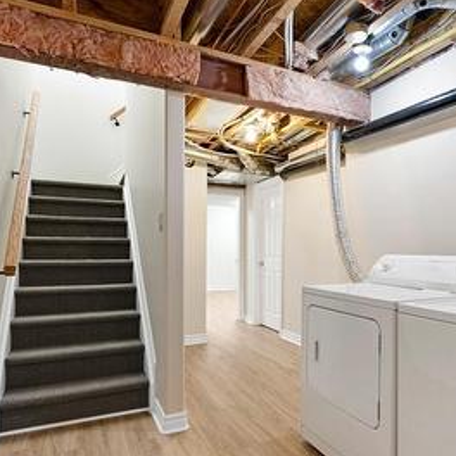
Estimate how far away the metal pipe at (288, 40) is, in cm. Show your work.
Endpoints: (288, 15), (290, 69)
Physical size ≈ 36.4 cm
Apparent size = sqrt((290 - 288)^2 + (69 - 15)^2) = 54 px
Focal length ≈ 380 px
Depth = focal length * physical size / apparent size = 380 * 36.4 / 54 = 256.1 cm
